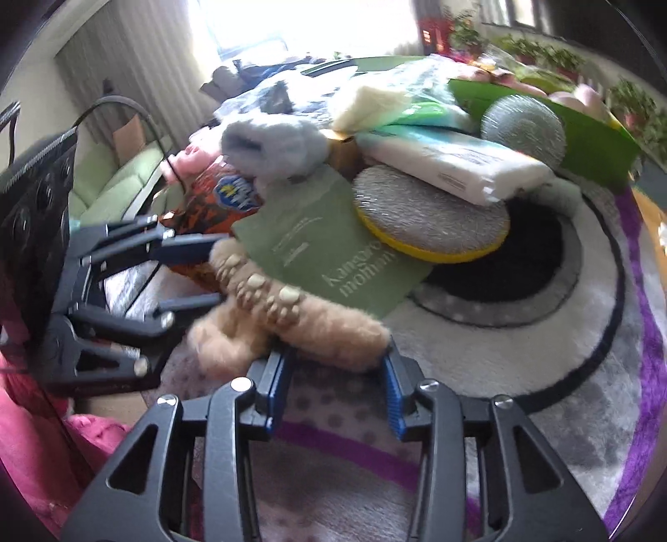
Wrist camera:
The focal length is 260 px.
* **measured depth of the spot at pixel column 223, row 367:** 92 millimeters
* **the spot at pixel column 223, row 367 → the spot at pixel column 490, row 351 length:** 121 millimeters
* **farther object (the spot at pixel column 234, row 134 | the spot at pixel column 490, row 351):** the spot at pixel column 234, row 134
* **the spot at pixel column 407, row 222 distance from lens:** 129 millimeters
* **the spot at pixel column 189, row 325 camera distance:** 108 millimeters
